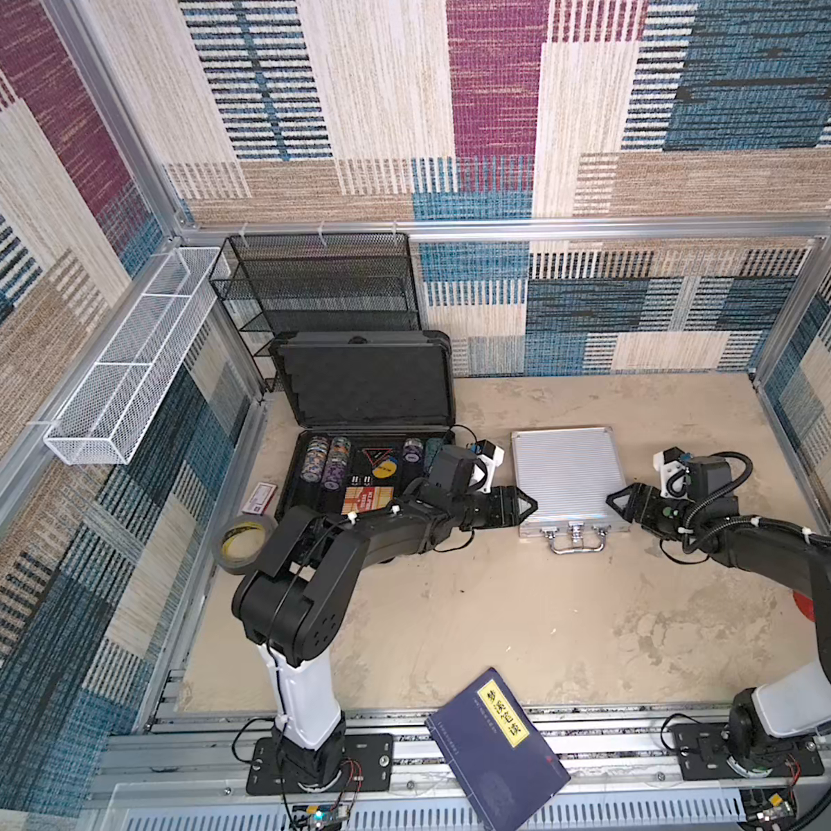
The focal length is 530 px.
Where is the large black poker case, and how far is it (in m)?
(369, 413), 1.069 m
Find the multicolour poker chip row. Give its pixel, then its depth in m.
(325, 457), 1.052 m
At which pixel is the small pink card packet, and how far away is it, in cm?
(261, 495), 102.7 cm
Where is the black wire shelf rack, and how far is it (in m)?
(267, 289), 1.076 m
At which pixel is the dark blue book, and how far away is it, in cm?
(494, 753), 75.6 cm
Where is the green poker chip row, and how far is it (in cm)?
(433, 451), 105.4 cm
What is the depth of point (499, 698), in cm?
78.8
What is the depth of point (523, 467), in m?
1.01
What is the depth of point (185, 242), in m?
0.94
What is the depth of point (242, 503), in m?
1.04
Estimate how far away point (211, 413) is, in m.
1.08
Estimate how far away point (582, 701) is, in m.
0.81
